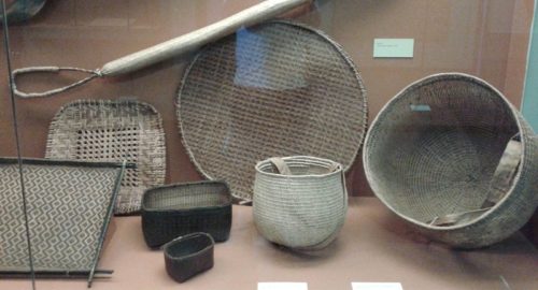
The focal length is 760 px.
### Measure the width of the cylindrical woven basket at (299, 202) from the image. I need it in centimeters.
roughly 21.0 centimeters

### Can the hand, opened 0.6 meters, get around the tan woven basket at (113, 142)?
yes

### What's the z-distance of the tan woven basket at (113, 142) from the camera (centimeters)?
roughly 194.9 centimeters

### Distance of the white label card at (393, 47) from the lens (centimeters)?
roughly 194.5 centimeters

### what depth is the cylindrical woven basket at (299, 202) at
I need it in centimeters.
roughly 167.5 centimeters

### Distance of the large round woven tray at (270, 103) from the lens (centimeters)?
roughly 195.4 centimeters

